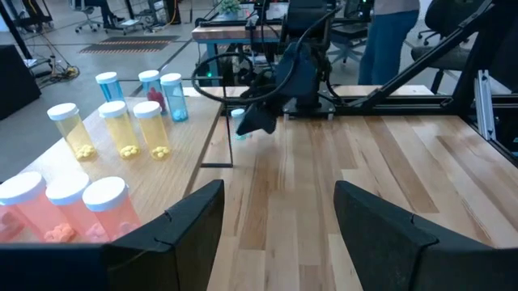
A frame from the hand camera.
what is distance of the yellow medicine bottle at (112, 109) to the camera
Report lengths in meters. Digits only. 0.272
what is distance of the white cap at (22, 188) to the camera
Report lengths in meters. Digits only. 0.179
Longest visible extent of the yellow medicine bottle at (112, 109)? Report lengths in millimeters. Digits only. 65
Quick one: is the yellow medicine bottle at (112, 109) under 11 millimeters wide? no
